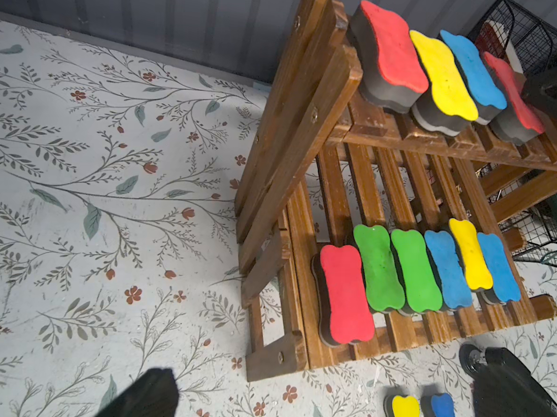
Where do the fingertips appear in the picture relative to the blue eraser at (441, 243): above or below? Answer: below
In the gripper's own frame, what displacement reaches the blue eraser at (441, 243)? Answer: right by 4.5 inches / down by 3.1 inches / forward by 7.5 inches
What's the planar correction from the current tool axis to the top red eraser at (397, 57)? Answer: right by 1.7 inches / up by 3.0 inches
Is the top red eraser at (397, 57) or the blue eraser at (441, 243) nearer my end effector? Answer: top red eraser
